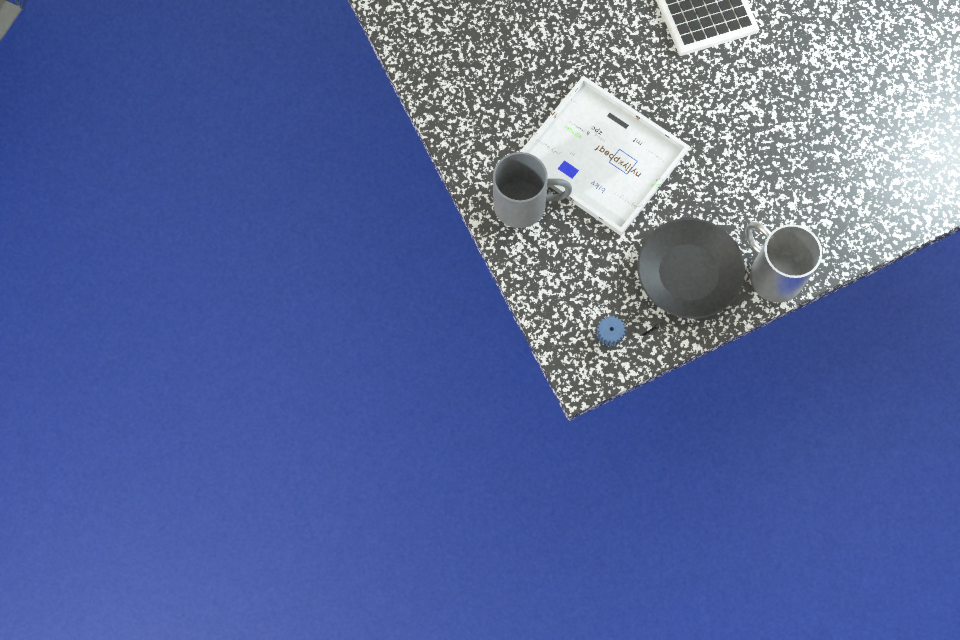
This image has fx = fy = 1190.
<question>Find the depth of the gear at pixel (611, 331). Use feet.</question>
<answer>It's 5.6 feet away.</answer>
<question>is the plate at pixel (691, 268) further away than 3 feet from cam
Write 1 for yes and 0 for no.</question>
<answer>1</answer>
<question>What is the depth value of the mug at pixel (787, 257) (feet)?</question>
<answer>5.7 feet.</answer>
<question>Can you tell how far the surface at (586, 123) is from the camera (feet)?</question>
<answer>About 6.0 feet.</answer>
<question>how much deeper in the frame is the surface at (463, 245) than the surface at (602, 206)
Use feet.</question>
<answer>By about 3.1 feet.</answer>
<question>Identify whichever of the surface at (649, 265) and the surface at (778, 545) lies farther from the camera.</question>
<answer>The surface at (778, 545), I'd say.</answer>
